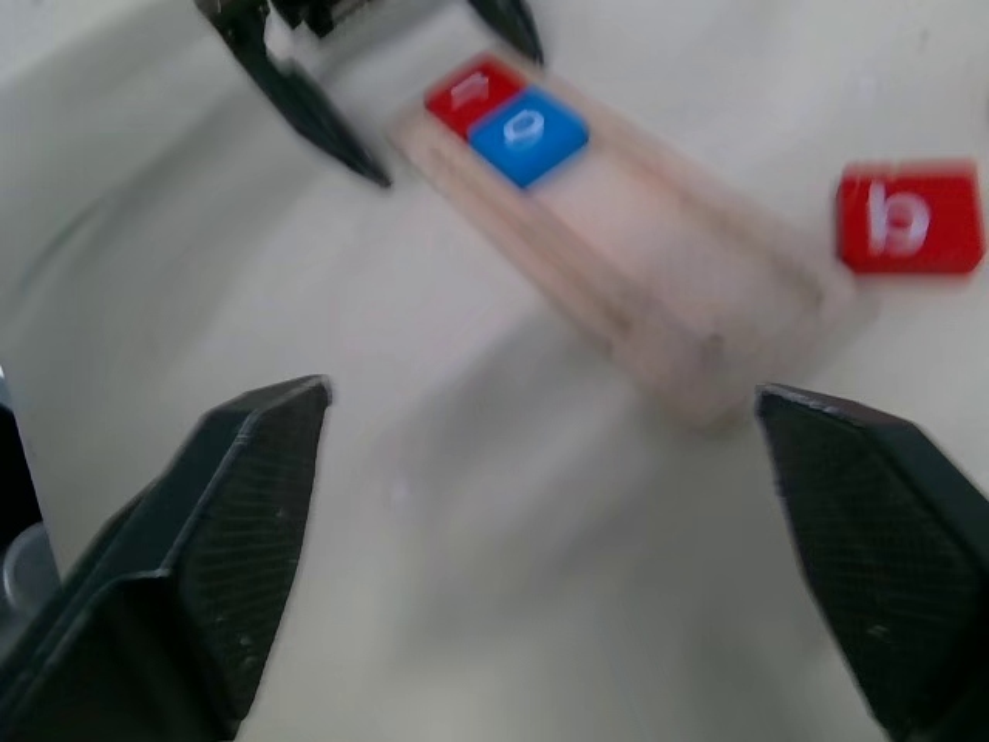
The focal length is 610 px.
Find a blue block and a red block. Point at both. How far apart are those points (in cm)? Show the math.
Blue block: pixel (533, 132), depth ≈ 20.7 cm
Red block: pixel (907, 217), depth ≈ 15.5 cm
Offset across the image ≈ 10.1 cm
Depth offset = 20.7 − 15.5 = 5.2 cm
Distance = √(offset across the image² + depth offset²) = √(10.1² + 5.2²) = 11.4 cm
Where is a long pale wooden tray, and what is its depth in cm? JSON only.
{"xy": [702, 292], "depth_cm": 16.4}
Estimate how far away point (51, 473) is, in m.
0.204
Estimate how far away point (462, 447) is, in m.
0.164
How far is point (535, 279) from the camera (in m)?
0.183
